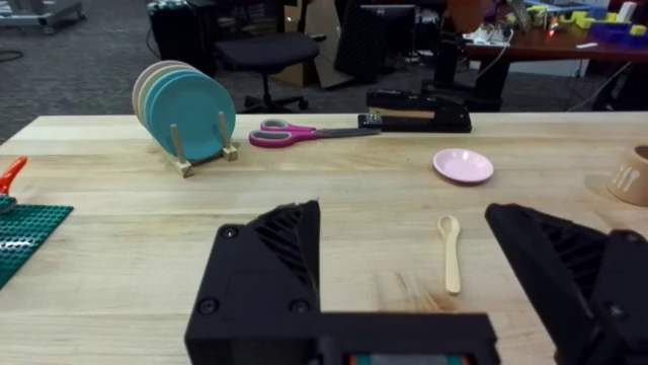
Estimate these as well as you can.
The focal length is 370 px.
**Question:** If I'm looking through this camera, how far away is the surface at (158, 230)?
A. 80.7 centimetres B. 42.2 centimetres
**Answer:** B

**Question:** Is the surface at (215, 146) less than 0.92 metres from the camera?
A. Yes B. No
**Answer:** A

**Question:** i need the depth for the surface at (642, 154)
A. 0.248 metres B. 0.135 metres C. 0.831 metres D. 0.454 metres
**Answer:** D

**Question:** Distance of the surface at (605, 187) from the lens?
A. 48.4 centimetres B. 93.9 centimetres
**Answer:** A

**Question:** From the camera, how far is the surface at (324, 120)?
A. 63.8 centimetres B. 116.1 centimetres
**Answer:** A

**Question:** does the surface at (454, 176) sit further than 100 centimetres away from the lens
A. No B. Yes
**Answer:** A

